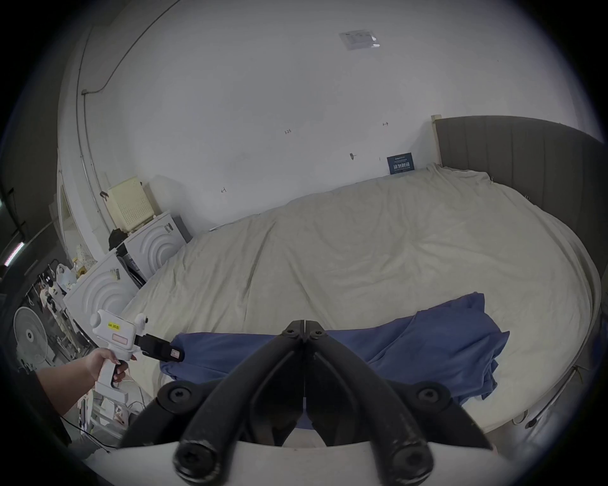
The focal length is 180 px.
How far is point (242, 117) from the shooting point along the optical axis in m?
0.988

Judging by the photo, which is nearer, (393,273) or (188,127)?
(393,273)

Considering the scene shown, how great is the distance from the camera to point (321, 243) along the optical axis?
1.852 feet

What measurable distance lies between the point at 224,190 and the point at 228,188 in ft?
0.139

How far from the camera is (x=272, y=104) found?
92.9 cm

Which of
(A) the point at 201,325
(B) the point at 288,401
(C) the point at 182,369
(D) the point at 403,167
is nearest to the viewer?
(B) the point at 288,401

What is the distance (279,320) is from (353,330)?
0.525 feet

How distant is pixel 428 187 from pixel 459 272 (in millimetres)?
504

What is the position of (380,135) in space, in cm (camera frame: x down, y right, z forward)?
(-67.4, 47.9, 93.6)

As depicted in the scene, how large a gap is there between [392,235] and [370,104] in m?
0.930

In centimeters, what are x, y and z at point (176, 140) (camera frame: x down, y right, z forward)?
(-87.0, -107.1, 110.2)

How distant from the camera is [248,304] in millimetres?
430

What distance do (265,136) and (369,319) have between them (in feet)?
3.925

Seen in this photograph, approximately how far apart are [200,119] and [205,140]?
182 mm

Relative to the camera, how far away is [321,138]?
100.9cm

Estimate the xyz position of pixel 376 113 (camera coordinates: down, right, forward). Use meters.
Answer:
(-0.803, 0.451, 0.866)

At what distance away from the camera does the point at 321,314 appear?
0.340 meters

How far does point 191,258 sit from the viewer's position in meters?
0.923

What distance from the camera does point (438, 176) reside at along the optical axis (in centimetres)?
68.0

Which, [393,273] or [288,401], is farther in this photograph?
[393,273]

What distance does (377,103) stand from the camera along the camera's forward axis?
2.719ft

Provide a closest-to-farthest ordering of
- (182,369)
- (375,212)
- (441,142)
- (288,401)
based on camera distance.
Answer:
(288,401)
(182,369)
(375,212)
(441,142)

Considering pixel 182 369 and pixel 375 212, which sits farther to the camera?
pixel 375 212
